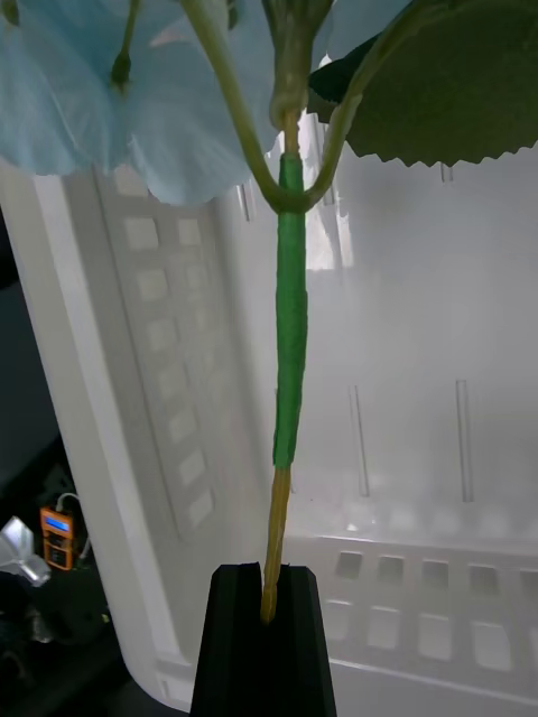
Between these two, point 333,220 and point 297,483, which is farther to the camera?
point 297,483

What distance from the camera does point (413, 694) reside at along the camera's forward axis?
196 millimetres

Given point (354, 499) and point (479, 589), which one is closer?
point (479, 589)

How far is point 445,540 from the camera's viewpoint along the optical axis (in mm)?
266

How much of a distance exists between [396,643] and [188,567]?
0.113m

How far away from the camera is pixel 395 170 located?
0.739 feet

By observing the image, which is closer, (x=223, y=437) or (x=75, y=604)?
(x=223, y=437)

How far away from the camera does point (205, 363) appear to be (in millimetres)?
254

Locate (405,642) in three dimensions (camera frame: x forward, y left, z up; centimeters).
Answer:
(22.0, -7.0, -14.4)

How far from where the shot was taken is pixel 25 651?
5.580ft

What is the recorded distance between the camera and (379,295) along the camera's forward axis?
0.799ft

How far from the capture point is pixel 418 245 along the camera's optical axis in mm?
230

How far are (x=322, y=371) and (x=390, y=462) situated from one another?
0.069m

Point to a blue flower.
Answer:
(112,102)

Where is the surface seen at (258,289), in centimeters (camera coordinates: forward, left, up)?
(26.7, 0.5, 4.2)

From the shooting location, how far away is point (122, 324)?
199 mm

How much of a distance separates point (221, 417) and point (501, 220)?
184 mm

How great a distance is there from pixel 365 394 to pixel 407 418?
2.7cm
